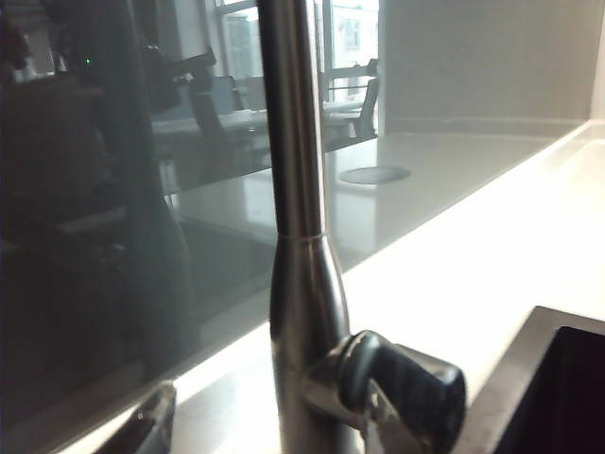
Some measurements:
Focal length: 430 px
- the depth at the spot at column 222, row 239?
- 25.8 cm.
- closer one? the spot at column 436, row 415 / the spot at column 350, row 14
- The spot at column 436, row 415.
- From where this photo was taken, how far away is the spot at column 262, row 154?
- 27.2 cm.
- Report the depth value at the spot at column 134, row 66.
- 20.0 cm.
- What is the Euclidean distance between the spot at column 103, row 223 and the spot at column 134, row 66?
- 7.4 cm.
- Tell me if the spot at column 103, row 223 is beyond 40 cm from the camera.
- No.
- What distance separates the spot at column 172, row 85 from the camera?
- 21.7 cm.
